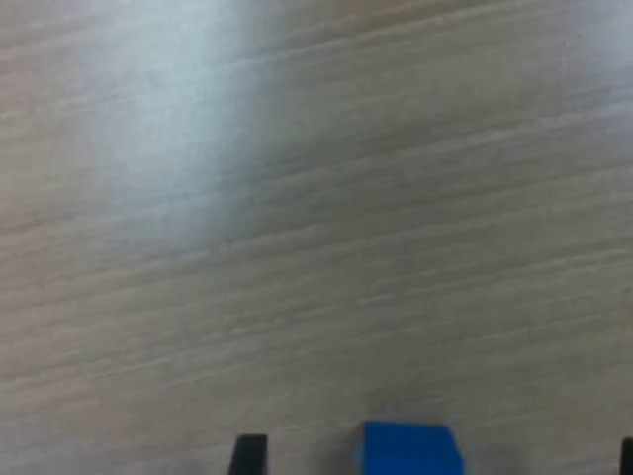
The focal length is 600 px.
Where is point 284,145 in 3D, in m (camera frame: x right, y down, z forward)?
(-0.010, -0.029, 0.185)

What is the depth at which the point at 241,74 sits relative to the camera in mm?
185

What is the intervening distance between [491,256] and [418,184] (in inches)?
1.20

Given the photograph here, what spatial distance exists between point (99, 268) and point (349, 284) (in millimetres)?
78

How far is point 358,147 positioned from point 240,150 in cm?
3.6

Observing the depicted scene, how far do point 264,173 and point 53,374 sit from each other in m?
0.091

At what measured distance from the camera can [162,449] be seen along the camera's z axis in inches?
7.43

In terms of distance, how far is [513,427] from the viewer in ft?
0.595

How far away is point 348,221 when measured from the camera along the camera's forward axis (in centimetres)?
18.4

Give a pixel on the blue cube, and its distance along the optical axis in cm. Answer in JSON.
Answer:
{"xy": [410, 450], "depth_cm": 16.3}

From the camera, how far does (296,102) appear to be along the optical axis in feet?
0.604

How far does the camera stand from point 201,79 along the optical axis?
0.610ft

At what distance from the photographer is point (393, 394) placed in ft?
0.602

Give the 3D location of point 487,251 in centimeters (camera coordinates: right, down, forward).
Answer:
(5.1, 0.4, 18.1)

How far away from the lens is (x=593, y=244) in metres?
0.179
